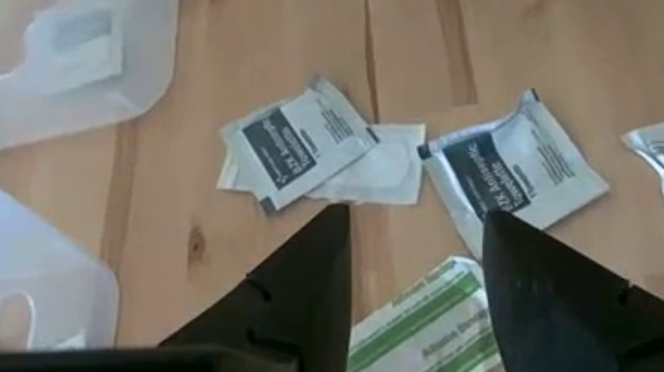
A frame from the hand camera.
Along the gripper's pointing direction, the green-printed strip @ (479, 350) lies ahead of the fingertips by 7 centimetres.
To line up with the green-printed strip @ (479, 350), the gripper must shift right.
